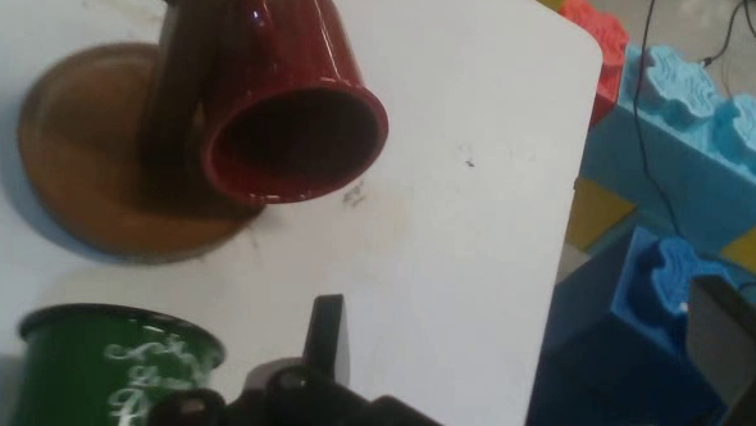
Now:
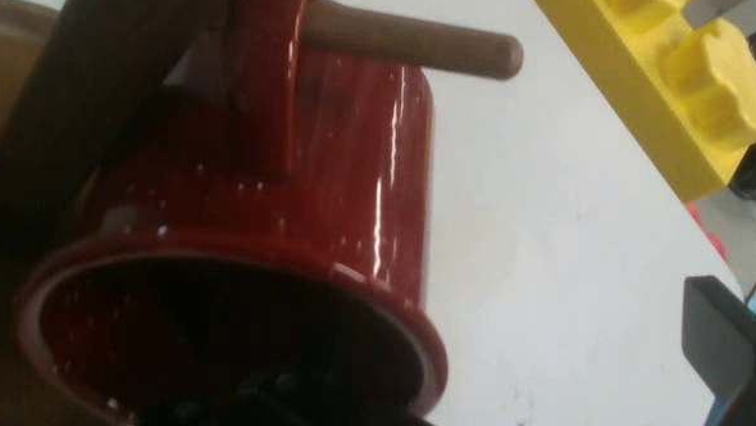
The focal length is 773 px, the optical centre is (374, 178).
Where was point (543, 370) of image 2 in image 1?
[472, 131]
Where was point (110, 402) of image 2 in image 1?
[252, 198]
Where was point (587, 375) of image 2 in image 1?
[501, 125]
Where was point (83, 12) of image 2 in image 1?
[181, 27]
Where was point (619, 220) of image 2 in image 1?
[493, 28]
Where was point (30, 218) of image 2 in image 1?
[176, 138]
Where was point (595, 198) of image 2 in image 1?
[471, 21]
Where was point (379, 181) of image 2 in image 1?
[322, 46]
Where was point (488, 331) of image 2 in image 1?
[431, 122]
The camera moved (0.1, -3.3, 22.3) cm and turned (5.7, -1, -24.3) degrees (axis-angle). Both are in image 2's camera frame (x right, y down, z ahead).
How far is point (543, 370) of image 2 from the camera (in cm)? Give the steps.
Same point in image 1: (472, 131)
Lens distortion: small
Without the rotation = (472, 131) rotated by (-5.7, 1, 24.3) degrees = (480, 253)
Shift in y = 253 − 370 = -117 px
Pixels from centre = 253 − 178 = 75 px
Depth = (focal length × move down − pixels from centre × move ahead) ÷ shift = (773 × (-3.3) − 75 × 22.3) ÷ (-117) = (-2550.9 − 1672.5) ÷ (-117) = -4223.4 ÷ (-117) = 36.1 cm
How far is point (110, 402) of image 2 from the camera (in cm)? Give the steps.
Same point in image 1: (252, 198)
Lens distortion: small
Without the rotation = (252, 198) rotated by (-5.7, 1, 24.3) degrees = (251, 223)
Shift in y = 223 − 402 = -179 px
Pixels from centre = 223 − 178 = 45 px
Depth = (focal length × move down − pixels from centre × move ahead) ÷ shift = (773 × (-3.3) − 45 × 22.3) ÷ (-179) = (-2550.9 − 1003.5) ÷ (-179) = -3554.4 ÷ (-179) = 19.9 cm
